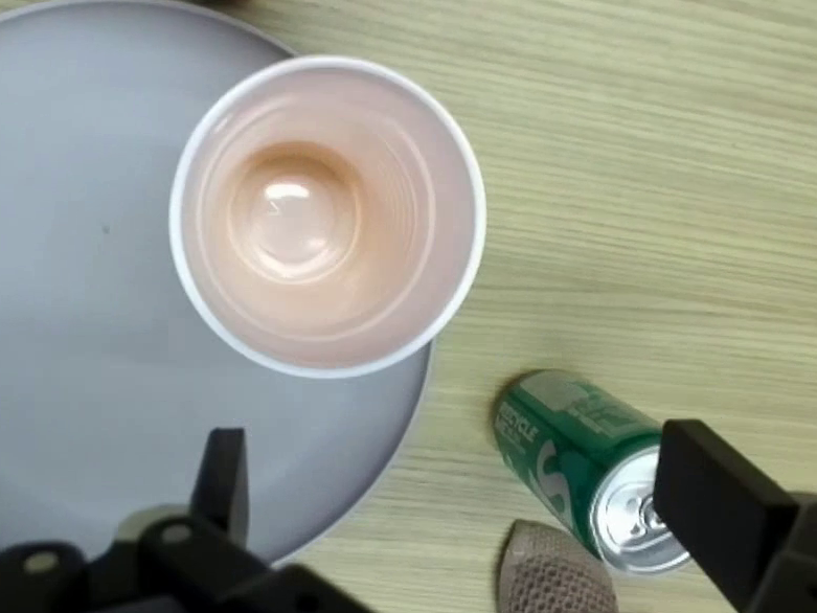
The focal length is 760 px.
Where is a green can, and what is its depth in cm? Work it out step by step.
Pixel: (564, 450)
Edges: (552, 514), (652, 418)
Size in the image = √((652 − 552)² + (514 − 418)²) = 139 px
Actual size ≈ 5.4 cm
Distance = focal length × actual size / size in the image = 760 × 5.4 / 139 = 29.5 cm
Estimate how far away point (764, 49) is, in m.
0.34
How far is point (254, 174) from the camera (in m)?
0.32
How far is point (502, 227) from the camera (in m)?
0.35
